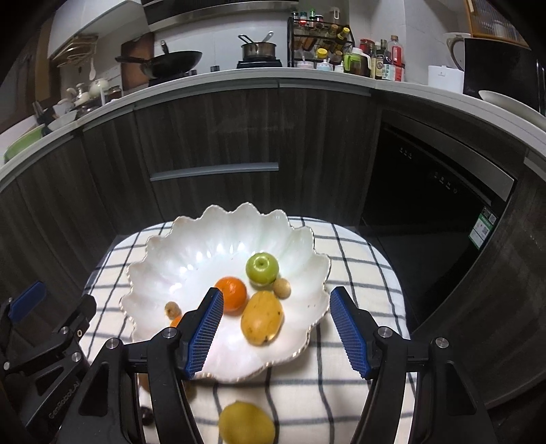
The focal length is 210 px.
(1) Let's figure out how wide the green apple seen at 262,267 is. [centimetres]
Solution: I'd estimate 4.6 cm.
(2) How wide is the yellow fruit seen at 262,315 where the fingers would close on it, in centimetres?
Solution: Probably around 4.8 cm.
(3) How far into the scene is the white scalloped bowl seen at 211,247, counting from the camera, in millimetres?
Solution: 355 mm or so.
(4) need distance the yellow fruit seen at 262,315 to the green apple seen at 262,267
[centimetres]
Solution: The distance is about 7.1 cm.
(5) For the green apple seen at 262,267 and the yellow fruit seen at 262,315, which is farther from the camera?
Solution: The farther one is the green apple.
